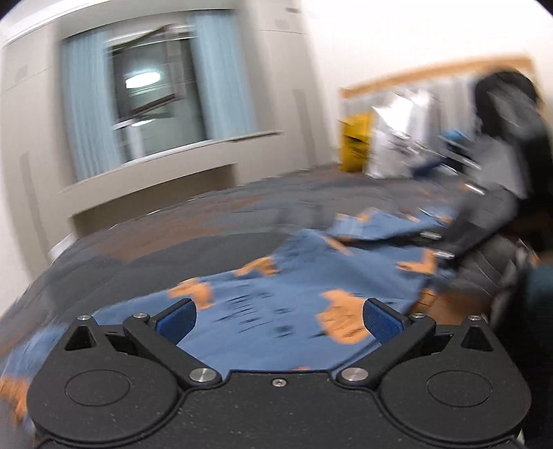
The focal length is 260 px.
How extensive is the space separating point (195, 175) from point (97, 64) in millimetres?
1507

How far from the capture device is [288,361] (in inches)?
6.63

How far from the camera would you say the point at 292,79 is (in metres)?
1.99

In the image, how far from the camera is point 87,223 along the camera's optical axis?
1.69m

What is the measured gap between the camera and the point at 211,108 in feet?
6.92

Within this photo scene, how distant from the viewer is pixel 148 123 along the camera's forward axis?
2125 mm

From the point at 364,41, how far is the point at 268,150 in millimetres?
1210

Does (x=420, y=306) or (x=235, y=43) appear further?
(x=235, y=43)

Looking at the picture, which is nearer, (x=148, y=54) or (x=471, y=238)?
(x=471, y=238)

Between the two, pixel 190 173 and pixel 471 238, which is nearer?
pixel 471 238

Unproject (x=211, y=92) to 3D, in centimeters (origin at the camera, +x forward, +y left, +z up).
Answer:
(206.9, 65.2, 136.0)

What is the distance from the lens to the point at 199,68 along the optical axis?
200.2 cm

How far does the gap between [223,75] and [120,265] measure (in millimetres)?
2289

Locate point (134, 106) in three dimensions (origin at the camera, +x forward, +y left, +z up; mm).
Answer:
(1964, 1416, 1278)

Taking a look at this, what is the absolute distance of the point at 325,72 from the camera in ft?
6.52

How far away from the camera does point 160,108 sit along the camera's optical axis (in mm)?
2181

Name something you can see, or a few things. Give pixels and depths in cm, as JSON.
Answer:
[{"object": "padded headboard", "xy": [432, 74], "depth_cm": 108.3}]

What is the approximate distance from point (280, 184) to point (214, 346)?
3.381ft
